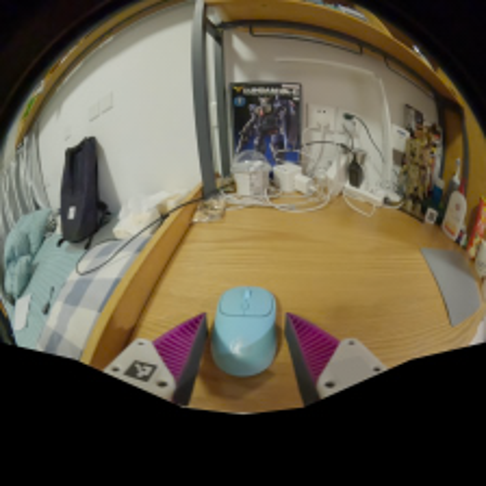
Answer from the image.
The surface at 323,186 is 1 inch above the tabletop.
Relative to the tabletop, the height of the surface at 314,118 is 8 inches.
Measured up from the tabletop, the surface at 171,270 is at 0 inches.
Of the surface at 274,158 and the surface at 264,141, the surface at 274,158 is lower.
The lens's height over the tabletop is 8 inches.
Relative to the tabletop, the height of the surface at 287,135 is 6 inches.
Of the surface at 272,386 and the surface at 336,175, the surface at 336,175 is higher.
